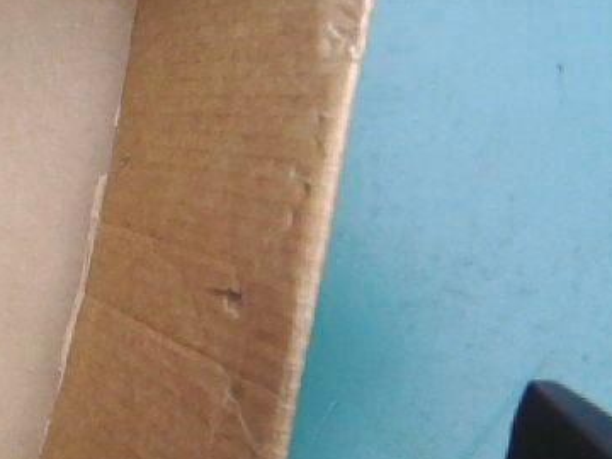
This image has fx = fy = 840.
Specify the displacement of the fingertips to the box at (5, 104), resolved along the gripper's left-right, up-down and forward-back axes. left 6.4 centimetres, up 1.0 centimetres, forward 16.3 centimetres
